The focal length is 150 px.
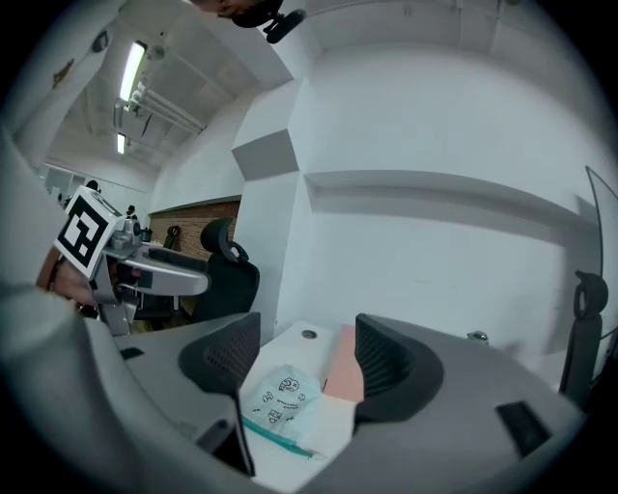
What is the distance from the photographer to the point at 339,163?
1.988 ft

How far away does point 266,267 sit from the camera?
26.10 inches

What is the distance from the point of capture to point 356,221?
27.69 inches

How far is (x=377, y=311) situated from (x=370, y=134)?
2.726 ft

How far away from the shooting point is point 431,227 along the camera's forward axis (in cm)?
55.4

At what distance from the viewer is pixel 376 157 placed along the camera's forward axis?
21.26 inches

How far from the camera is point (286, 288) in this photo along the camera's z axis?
655 millimetres

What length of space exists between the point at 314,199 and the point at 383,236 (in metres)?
0.424

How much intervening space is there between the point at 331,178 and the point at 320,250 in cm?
37.3

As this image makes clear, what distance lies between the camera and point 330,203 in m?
0.771

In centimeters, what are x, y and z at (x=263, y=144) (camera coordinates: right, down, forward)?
(-22.4, -48.8, 61.8)

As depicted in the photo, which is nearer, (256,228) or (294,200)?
(294,200)

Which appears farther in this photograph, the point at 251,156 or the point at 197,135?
the point at 197,135

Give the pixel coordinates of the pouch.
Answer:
(274, 397)

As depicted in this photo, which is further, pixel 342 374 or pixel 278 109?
pixel 278 109

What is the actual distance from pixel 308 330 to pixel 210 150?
1.997 m

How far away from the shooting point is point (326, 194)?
2.581 feet

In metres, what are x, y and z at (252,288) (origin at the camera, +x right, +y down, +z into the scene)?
(-0.188, 0.149, 0.458)
